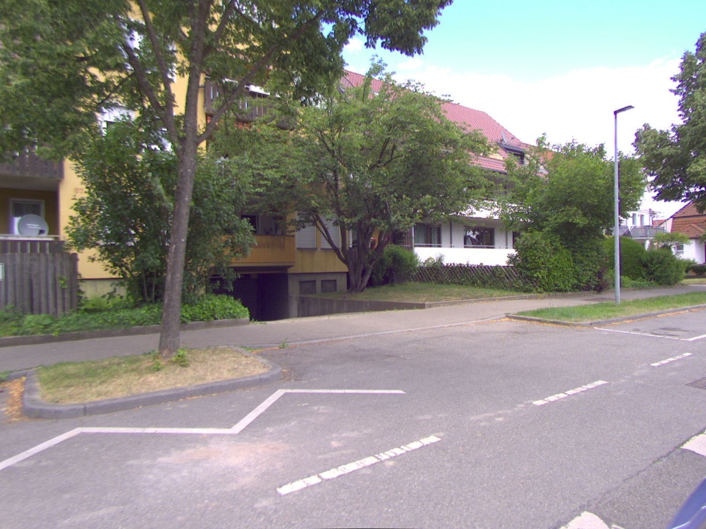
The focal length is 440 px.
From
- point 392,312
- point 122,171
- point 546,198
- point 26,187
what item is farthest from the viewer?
point 546,198

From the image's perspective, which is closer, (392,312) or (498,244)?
(392,312)

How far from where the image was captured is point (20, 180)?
529 inches

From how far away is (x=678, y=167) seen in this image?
64.3ft

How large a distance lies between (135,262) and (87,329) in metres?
1.49

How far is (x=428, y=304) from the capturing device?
1279cm

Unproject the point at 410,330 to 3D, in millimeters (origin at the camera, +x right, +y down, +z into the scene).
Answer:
(1238, 1373, 9392)

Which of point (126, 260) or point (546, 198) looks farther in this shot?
point (546, 198)

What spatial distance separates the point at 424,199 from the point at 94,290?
10384 mm

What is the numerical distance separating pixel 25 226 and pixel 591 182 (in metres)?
18.1

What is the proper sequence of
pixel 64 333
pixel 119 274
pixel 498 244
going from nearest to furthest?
pixel 64 333
pixel 119 274
pixel 498 244

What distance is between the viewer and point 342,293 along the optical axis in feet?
52.3

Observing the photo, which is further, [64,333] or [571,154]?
[571,154]

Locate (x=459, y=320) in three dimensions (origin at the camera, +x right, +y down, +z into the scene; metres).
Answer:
(2.64, 1.33, 10.81)

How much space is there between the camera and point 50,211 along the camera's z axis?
49.5ft

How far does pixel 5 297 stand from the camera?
8.26 metres

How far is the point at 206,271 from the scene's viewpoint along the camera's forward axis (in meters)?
10.4

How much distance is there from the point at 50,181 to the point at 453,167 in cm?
1217

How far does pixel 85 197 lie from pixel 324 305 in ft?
26.6

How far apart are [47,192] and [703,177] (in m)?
24.8

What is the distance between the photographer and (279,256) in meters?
17.0

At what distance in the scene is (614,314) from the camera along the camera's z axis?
438 inches

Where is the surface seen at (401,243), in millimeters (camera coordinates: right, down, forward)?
(2563, -1069, 22859)
